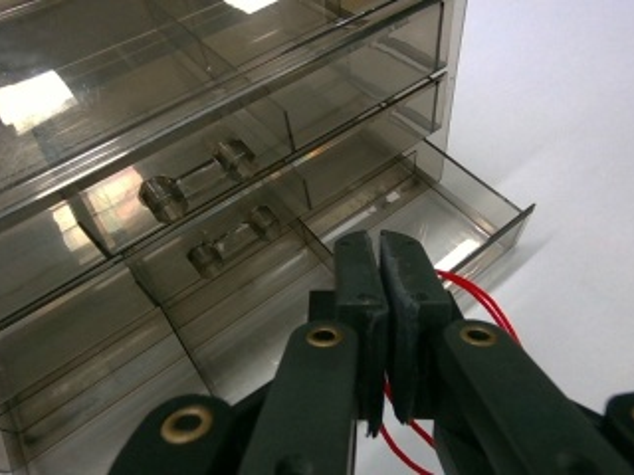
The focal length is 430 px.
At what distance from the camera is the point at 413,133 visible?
195 millimetres

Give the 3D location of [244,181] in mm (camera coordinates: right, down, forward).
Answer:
(-25, -19, 149)

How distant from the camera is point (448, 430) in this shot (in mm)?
71

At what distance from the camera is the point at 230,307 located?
20.2 cm

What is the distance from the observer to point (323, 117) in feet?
0.515

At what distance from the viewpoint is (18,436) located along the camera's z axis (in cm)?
17.7

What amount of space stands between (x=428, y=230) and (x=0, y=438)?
0.659 feet

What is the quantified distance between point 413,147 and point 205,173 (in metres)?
0.114

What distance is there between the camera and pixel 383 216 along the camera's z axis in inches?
8.85

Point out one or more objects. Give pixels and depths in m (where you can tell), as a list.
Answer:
- red string (478, 295)
- bottom drawer (474, 210): 0.211 m

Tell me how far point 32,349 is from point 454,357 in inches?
5.55

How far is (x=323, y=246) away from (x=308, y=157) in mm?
53

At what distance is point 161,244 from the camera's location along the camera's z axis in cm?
14.7

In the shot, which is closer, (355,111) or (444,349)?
(444,349)

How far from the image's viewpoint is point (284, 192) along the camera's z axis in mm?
168

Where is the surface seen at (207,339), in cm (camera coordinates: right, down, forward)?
(-4.9, 4.6, 19.5)

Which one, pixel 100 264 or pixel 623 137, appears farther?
pixel 623 137

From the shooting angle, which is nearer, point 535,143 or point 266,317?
point 266,317
